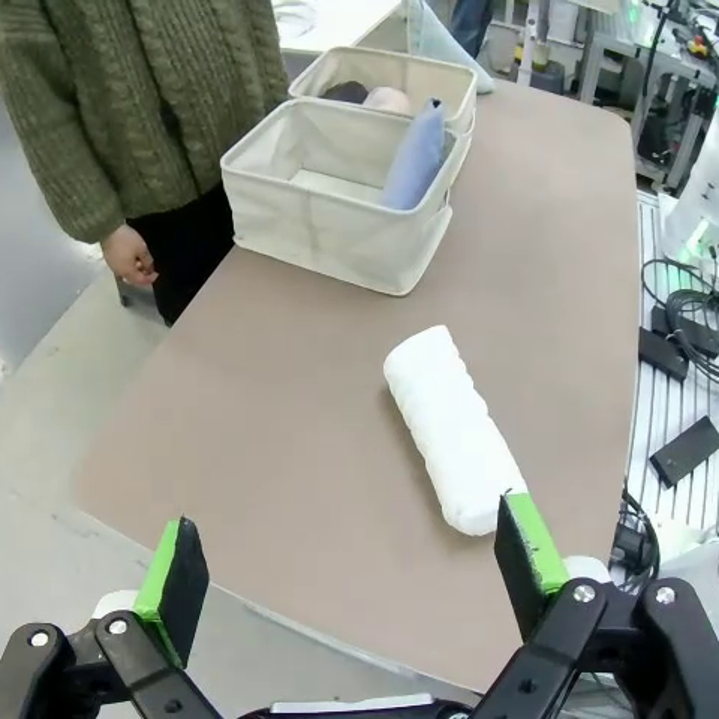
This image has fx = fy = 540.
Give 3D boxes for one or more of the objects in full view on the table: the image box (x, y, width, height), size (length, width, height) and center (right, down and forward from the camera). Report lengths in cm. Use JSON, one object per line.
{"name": "white rolled towel", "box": [383, 327, 144, 209], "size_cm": [21.3, 8.0, 7.8], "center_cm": [9.5, 8.3, 56.0]}

